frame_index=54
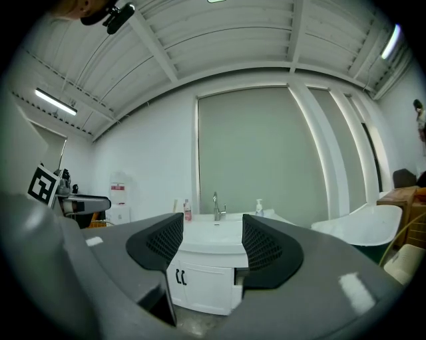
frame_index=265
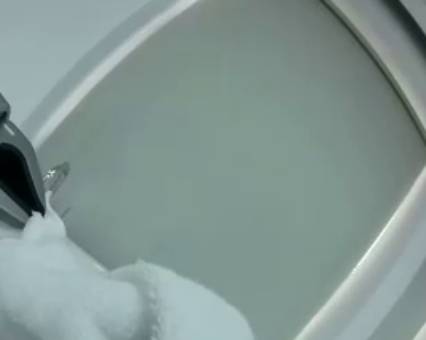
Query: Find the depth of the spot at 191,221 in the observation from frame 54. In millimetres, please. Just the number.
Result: 839
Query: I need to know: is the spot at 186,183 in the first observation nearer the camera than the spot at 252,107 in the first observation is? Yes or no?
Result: yes
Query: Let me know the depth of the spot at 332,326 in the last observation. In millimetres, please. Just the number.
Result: 929
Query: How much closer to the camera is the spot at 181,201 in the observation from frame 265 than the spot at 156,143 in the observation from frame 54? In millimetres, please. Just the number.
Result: 301
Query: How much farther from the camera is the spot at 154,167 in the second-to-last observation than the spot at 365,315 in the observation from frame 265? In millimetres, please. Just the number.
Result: 254
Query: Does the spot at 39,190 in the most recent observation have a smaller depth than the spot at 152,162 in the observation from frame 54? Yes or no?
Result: yes
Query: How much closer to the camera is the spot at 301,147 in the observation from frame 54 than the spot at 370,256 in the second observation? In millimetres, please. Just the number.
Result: 162
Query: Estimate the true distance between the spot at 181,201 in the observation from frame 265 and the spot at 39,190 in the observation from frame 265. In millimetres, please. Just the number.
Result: 711
